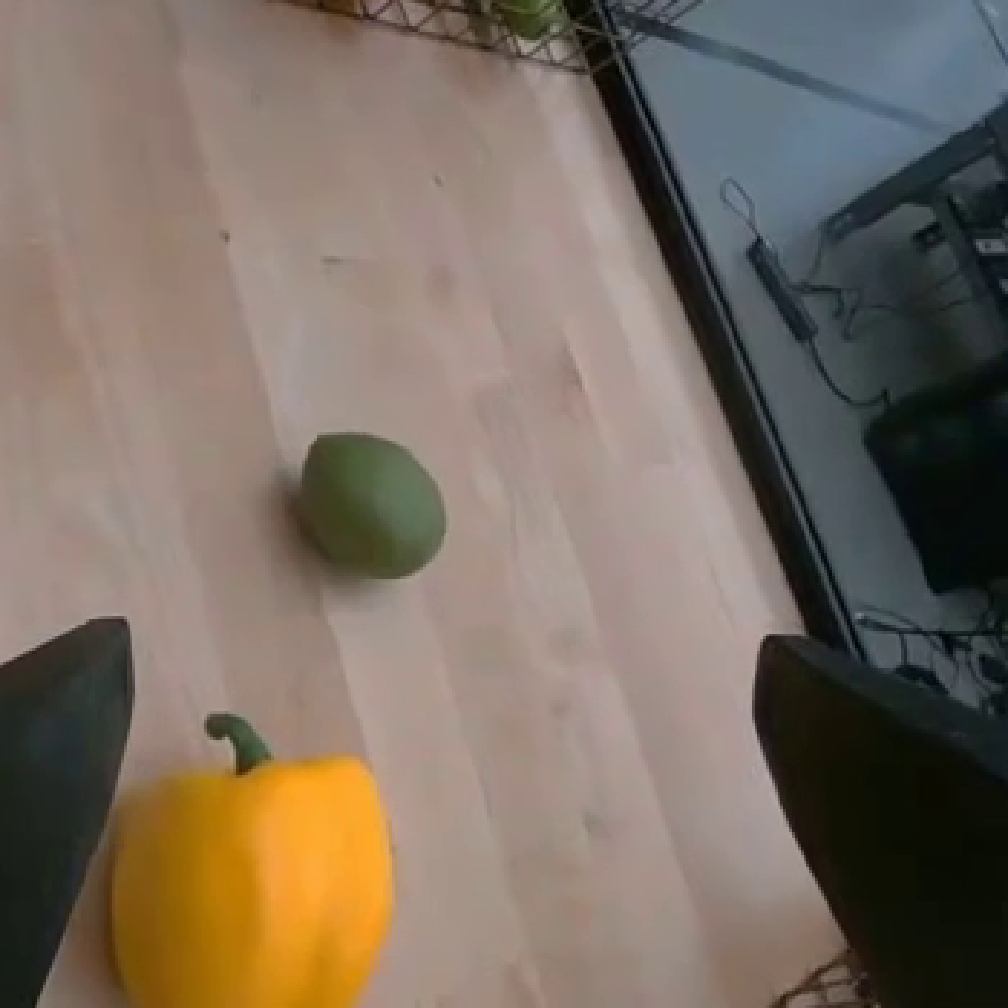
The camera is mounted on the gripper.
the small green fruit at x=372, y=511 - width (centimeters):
5
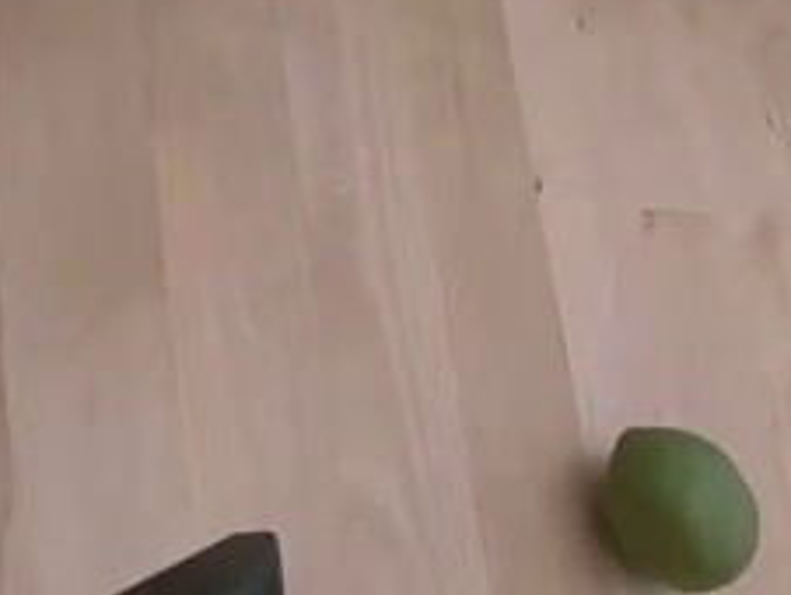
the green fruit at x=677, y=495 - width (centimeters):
5
